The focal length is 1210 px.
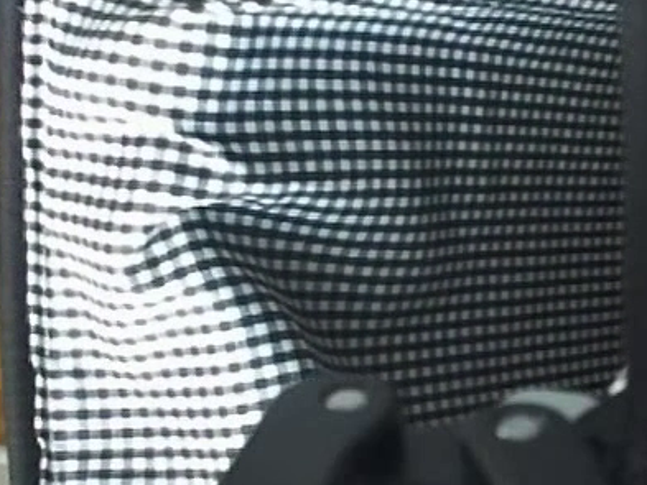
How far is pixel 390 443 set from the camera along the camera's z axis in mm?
124

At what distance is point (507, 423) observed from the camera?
12.1 cm

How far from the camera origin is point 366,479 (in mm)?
119

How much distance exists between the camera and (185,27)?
0.559ft

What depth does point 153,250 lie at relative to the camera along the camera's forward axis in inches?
6.89
